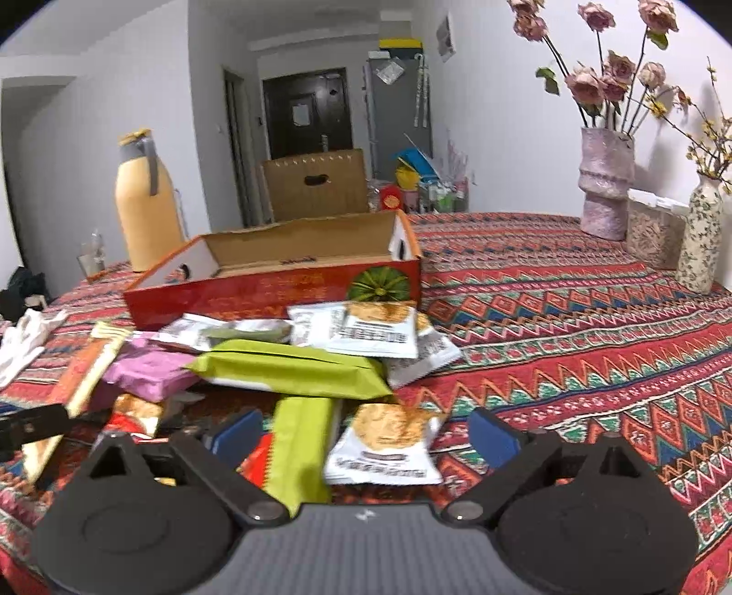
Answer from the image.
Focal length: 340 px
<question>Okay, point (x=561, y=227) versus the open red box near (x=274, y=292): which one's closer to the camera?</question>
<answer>The open red box near (x=274, y=292).</answer>
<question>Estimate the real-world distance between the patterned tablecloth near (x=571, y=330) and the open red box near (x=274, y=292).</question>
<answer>0.293 meters.</answer>
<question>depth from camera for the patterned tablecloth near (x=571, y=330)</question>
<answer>0.298 meters.</answer>
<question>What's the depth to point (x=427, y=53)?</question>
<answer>2.187 meters.</answer>
